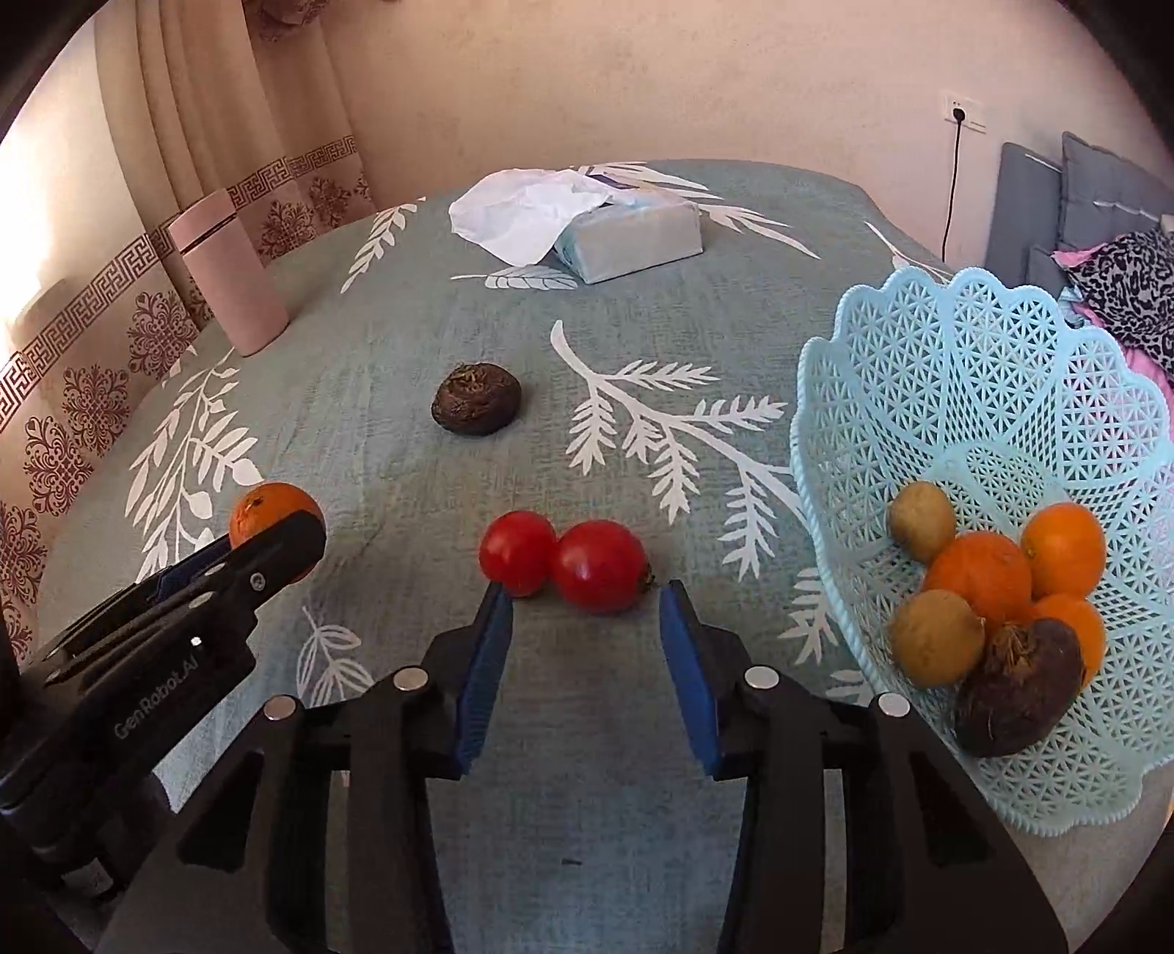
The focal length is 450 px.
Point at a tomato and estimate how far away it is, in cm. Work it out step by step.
Location: (519, 541)
Endpoints: (480, 544), (551, 560)
Size in pixels = sqrt((551 - 480)**2 + (560 - 544)**2) = 73 px
Actual size ~ 2.3 cm
Distance = focal length * actual size / size in pixels = 450 * 2.3 / 73 = 14.2 cm
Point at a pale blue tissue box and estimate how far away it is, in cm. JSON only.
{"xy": [605, 243], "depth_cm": 25.1}
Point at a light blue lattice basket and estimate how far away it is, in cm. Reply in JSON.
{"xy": [874, 425], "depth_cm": 14.5}
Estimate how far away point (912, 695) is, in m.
0.084
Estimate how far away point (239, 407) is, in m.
0.264
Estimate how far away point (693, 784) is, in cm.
10.3
